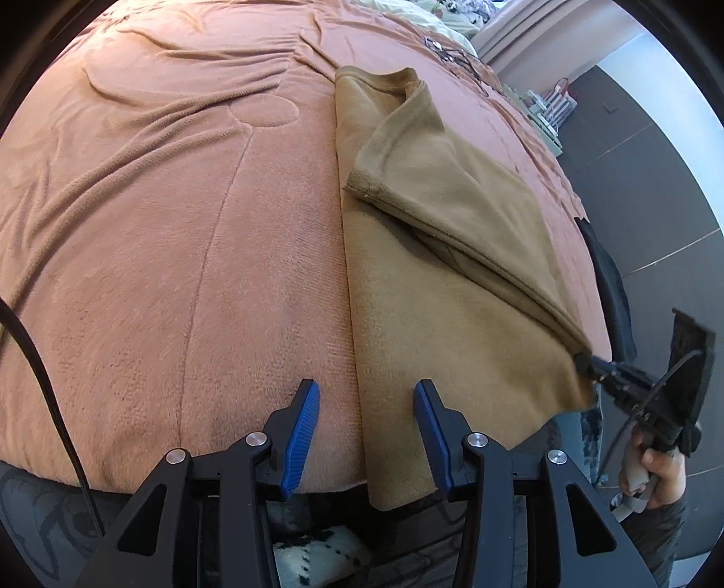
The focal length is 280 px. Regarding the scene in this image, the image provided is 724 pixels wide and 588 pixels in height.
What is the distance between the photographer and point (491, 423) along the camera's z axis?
15.0 centimetres

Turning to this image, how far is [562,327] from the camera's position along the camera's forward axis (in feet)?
0.623

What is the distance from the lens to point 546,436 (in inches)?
9.22

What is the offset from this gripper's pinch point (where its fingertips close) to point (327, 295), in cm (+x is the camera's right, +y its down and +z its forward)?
(-1.8, -4.5, 1.2)

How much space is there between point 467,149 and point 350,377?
290 mm

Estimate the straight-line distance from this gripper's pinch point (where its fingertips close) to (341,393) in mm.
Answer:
10

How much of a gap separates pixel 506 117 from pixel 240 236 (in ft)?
2.453

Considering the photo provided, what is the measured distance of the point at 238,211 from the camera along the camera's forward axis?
133 mm

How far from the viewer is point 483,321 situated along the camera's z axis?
0.169 m

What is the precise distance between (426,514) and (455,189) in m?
0.306

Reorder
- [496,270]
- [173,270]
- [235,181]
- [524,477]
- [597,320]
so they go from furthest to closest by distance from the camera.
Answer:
1. [597,320]
2. [496,270]
3. [235,181]
4. [173,270]
5. [524,477]

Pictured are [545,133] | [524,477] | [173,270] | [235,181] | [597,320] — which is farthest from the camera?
[545,133]

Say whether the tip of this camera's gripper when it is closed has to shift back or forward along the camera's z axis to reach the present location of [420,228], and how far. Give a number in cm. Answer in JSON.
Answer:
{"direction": "forward", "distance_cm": 2.4}

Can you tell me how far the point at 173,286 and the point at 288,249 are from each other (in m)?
0.062

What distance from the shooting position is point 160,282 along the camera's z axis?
0.103 m

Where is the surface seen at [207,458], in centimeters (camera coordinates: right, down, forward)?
(-4.9, 4.5, 7.0)

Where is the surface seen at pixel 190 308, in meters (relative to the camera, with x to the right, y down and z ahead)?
(-0.077, -0.003, 0.108)

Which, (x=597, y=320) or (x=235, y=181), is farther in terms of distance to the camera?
(x=597, y=320)

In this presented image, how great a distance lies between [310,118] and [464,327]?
198 mm

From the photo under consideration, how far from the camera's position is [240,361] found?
0.112m

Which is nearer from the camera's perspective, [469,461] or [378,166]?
[469,461]

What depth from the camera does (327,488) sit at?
0.113m

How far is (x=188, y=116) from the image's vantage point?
12.8cm

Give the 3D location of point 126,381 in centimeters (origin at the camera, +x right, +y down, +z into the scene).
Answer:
(-9.9, 2.8, 8.4)

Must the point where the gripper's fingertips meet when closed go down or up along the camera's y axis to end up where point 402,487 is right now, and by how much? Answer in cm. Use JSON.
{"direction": "down", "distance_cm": 4.9}

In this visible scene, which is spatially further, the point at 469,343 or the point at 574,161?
the point at 574,161

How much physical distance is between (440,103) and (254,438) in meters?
0.472
